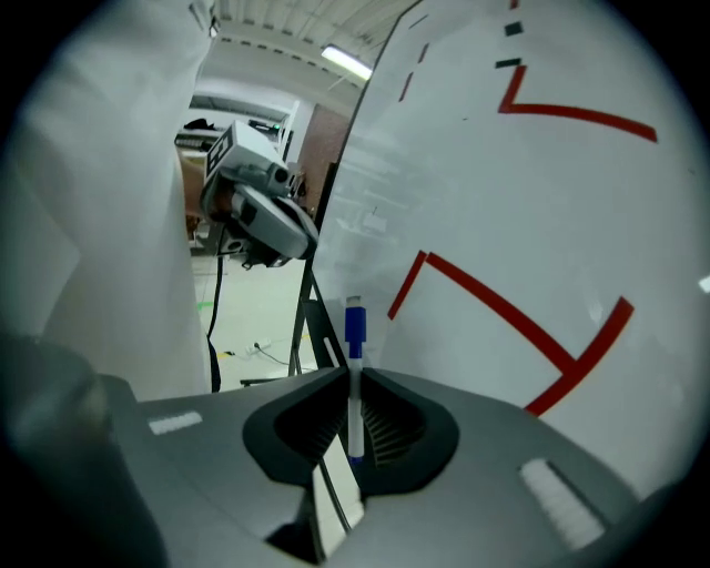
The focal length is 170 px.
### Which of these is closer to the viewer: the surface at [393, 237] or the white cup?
I can't find the white cup in this picture.

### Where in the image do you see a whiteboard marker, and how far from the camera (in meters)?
[353, 330], 0.115 m

